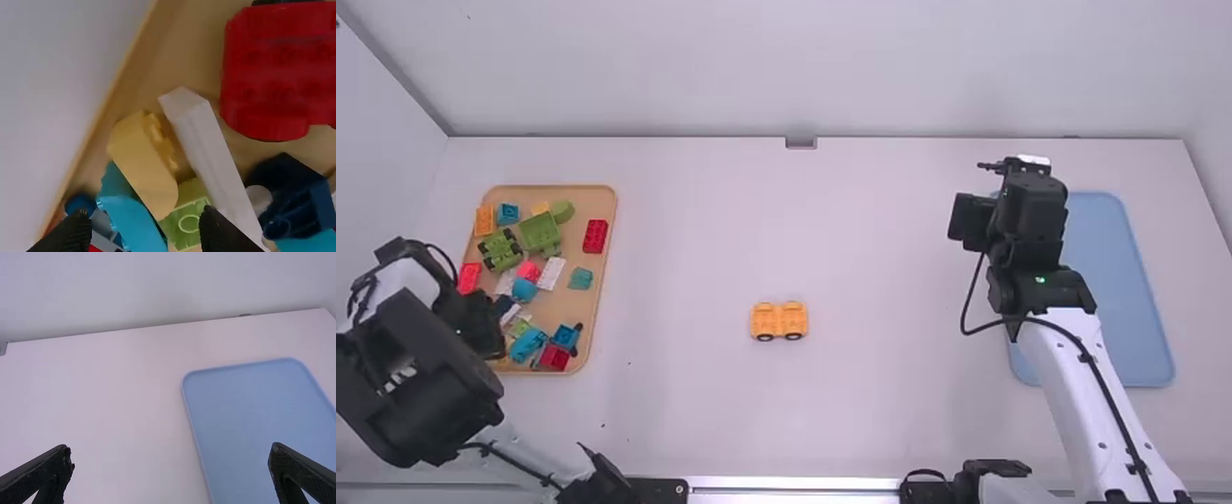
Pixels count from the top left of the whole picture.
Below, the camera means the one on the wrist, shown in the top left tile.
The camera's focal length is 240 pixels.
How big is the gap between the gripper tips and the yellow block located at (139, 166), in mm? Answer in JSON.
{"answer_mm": 24}
